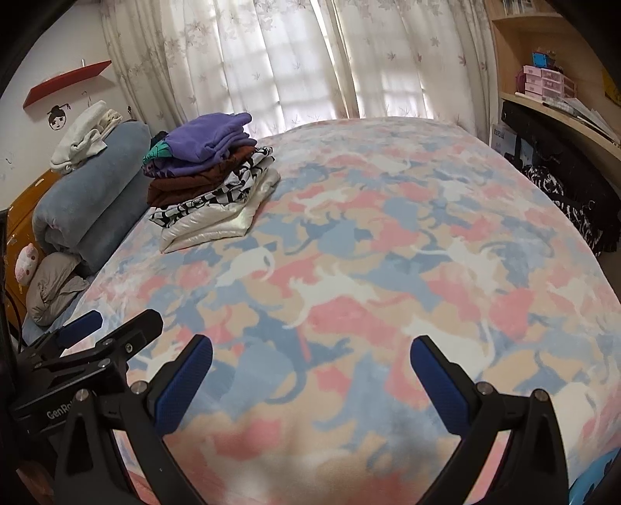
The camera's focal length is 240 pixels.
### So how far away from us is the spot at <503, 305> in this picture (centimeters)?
27.1 cm

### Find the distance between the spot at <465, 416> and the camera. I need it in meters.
0.058 m

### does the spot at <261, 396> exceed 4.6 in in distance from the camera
yes

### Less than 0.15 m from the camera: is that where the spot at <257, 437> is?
no

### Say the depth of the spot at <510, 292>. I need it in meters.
0.280 m

